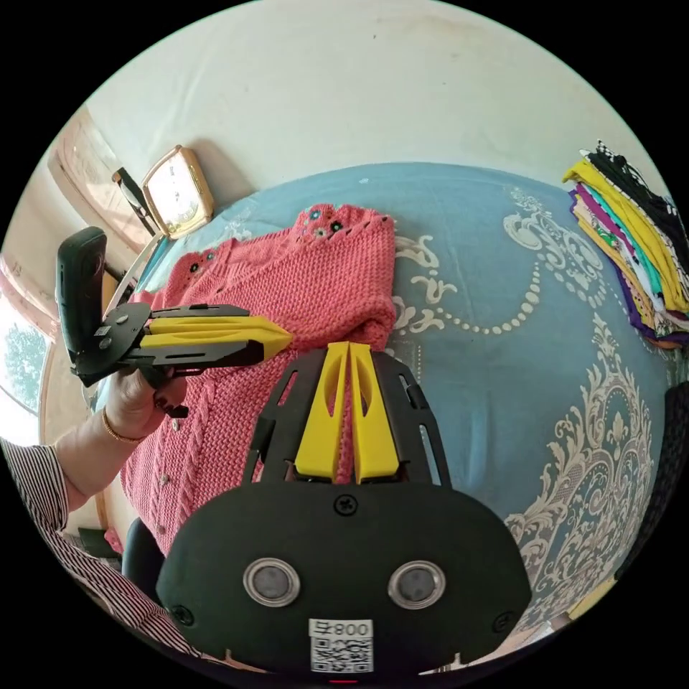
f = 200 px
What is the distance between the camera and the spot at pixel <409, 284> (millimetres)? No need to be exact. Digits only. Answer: 242
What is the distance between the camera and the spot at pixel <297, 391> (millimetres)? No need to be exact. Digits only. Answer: 85
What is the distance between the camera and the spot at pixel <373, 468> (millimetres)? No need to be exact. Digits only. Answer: 60
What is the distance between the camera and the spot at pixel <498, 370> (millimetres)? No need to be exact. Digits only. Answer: 171
